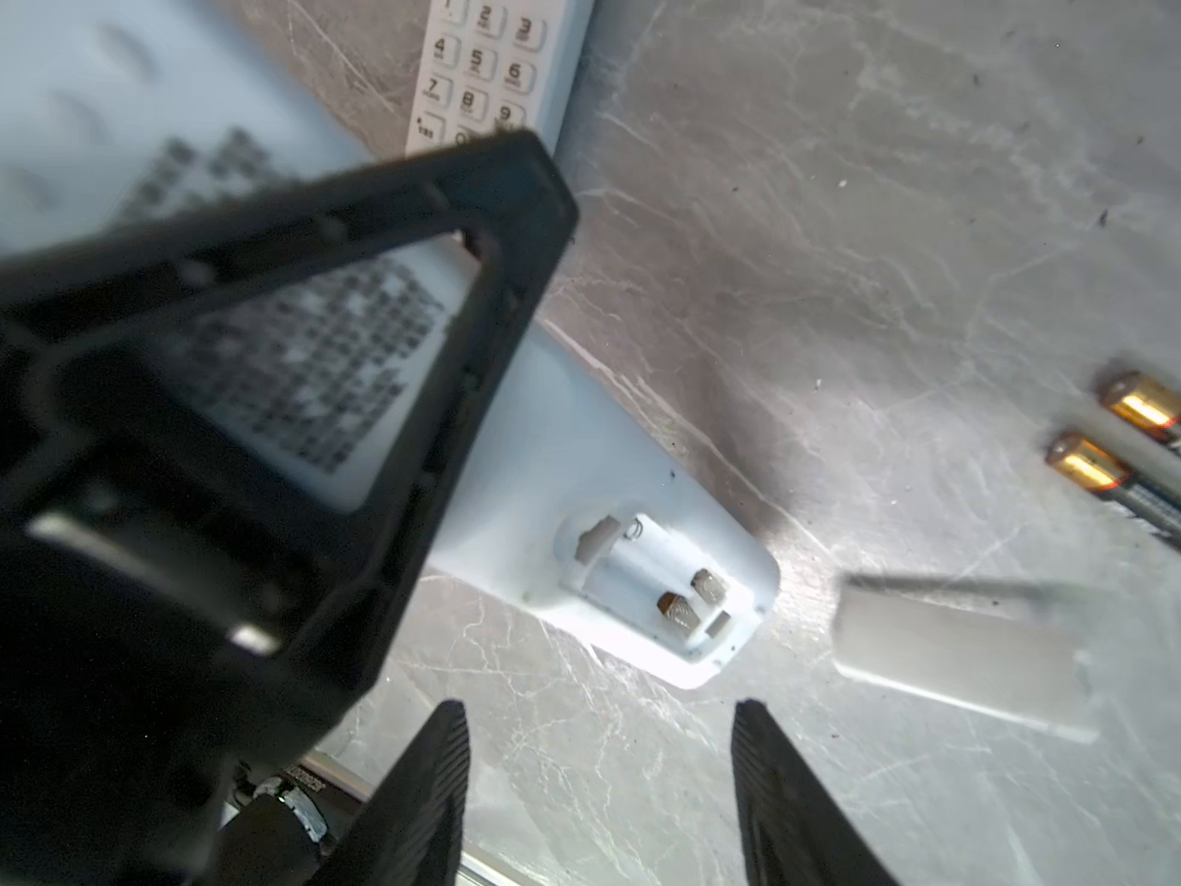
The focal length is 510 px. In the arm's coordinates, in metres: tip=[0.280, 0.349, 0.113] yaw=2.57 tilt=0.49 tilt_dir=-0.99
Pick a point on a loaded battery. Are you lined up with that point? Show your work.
Loaded battery: at (1135, 497)
Where the gripper would land: (671, 612)
Offset right in the image ≈ 0.101 m
Offset up in the image ≈ 0.028 m
Image right, in the arm's axes = (cos(yaw), sin(yaw)) = (cos(2.57), sin(2.57)) = (-0.841, 0.541)
Image up, in the arm's axes = (-sin(yaw), cos(yaw)) = (-0.541, -0.841)
Move = offset right × image right + offset up × image up = 0.101 × (-0.841, 0.541) + 0.028 × (-0.541, -0.841) = (-0.100, 0.031) m
New position = tip + move = (0.280, 0.349) + (-0.100, 0.031) = (0.180, 0.380) m
Length of the move = √((-0.100)² + 0.031²) = 0.105 m
Lined up (within 0.02 m)? 0.105 ≥ 0.02, so no
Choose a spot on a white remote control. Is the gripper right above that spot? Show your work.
White remote control: at (502, 51)
Where the gripper would land: (671, 612)
Offset right in the image ≈ -0.069 m
Offset up in the image ≈ 0.136 m
Image right, in the arm's axes = (cos(yaw), sin(yaw)) = (cos(2.57), sin(2.57)) = (-0.841, 0.541)
Image up, in the arm's axes = (-sin(yaw), cos(yaw)) = (-0.541, -0.841)
Move = offset right × image right + offset up × image up = -0.069 × (-0.841, 0.541) + 0.136 × (-0.541, -0.841) = (-0.016, -0.152) m
New position = tip + move = (0.280, 0.349) + (-0.016, -0.152) = (0.264, 0.197) m
Length of the move = √((-0.016)² + (-0.152)²) = 0.153 m
Lined up (within 0.02 m)? 0.153 ≥ 0.02, so no
